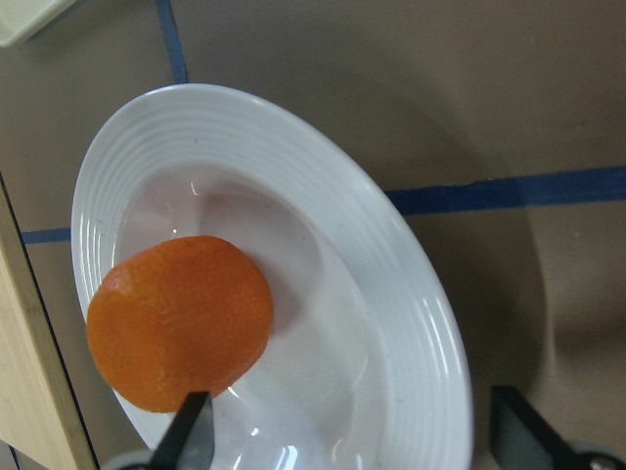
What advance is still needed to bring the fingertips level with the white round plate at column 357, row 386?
Around 33 mm.
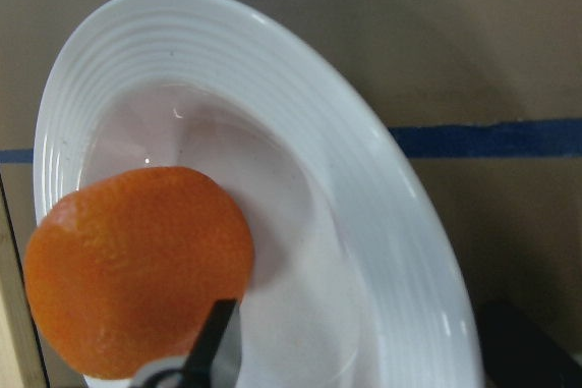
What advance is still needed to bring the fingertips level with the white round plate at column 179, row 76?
Around 7 mm.
